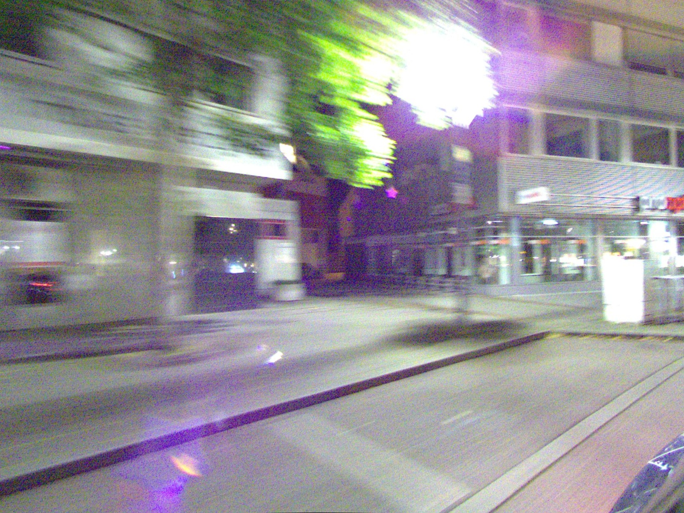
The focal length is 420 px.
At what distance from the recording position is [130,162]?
8584mm

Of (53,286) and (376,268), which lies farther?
(376,268)

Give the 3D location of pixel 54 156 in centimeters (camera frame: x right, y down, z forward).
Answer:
(-504, -168, 718)

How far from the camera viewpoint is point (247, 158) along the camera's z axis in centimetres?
1001

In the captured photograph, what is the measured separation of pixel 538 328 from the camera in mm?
7833

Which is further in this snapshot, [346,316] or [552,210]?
[552,210]

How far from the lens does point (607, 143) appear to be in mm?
17765

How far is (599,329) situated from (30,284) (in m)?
10.6

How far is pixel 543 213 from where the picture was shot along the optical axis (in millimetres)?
16889

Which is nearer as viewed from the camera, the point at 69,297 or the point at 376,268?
the point at 69,297

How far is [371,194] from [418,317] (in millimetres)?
16316

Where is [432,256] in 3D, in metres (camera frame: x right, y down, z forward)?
(4.41, 0.01, 20.99)

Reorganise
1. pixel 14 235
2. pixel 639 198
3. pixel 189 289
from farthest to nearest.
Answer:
pixel 639 198
pixel 189 289
pixel 14 235

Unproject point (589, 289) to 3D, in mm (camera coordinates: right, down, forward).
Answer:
(9992, 1274, 17697)

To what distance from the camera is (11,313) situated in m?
7.51

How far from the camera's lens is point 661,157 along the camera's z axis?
19855mm

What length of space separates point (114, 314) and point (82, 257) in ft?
4.30

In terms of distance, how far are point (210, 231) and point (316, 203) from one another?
29.9m

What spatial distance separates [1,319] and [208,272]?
4053 millimetres

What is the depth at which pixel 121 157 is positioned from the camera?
26.8ft

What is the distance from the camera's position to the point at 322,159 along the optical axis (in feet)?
29.9

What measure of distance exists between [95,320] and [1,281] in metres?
1.76

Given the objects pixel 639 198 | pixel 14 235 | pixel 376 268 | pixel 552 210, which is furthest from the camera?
pixel 376 268
